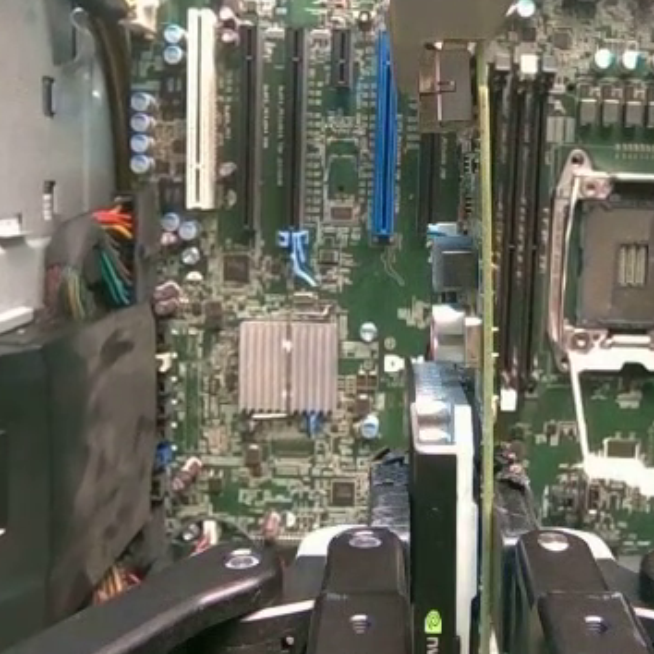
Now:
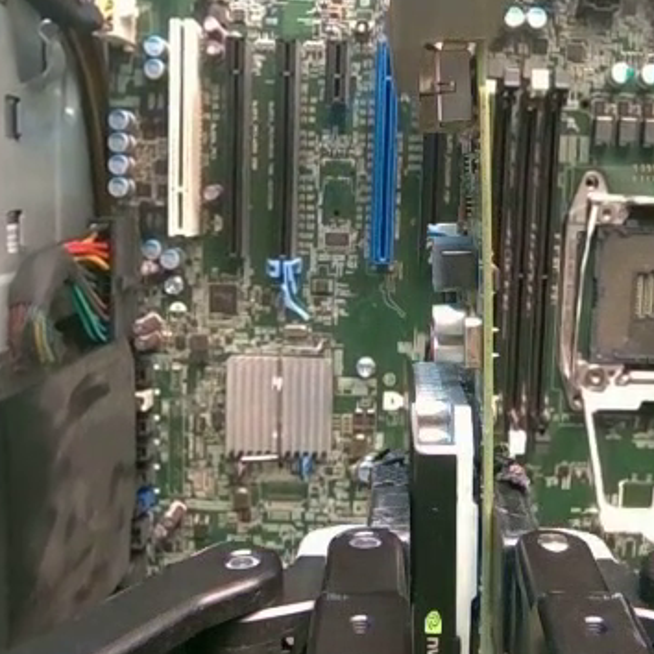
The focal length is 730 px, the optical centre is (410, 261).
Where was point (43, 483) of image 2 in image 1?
[79, 422]
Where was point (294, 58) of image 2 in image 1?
[302, 45]
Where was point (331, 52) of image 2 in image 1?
[336, 40]
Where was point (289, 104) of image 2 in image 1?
[297, 88]
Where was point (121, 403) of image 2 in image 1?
[143, 361]
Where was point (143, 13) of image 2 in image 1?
[162, 4]
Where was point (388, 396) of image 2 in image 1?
[389, 359]
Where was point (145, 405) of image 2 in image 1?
[163, 366]
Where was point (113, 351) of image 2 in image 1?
[136, 313]
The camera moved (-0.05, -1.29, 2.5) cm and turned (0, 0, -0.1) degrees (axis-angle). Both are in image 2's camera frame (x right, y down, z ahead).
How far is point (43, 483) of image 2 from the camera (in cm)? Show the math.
In image 1: (79, 422)
Lens distortion: small
Without the rotation = (79, 422) rotated by (0, 0, 0.1) degrees = (79, 421)
Parallax in y = 421 - 483 = -62 px
Pixels from centre = 421 - 261 = 160 px
Depth = (focal length × move down - pixels from centre × move ahead) / parallax = (730 × (-1.29) - 160 × 2.5) / (-62) = (-941.7 - 400) / (-62) = -1341.7 / (-62) = 21.6 cm
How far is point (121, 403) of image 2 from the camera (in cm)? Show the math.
In image 1: (143, 361)
Lens distortion: small
Without the rotation = (143, 361) rotated by (0, 0, 0.1) degrees = (143, 361)
Parallax in y = 361 - 403 = -42 px
Pixels from centre = 361 - 261 = 100 px
Depth = (focal length × move down - pixels from centre × move ahead) / parallax = (730 × (-1.29) - 100 × 2.5) / (-42) = (-941.7 - 250) / (-42) = -1191.7 / (-42) = 28.4 cm
